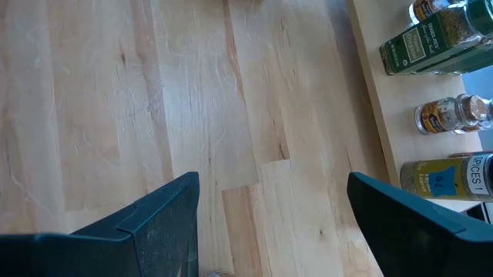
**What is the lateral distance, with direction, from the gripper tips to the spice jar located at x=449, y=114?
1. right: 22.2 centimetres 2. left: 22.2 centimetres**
1

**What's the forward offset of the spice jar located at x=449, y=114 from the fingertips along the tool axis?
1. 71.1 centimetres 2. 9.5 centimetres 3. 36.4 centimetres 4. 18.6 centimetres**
4

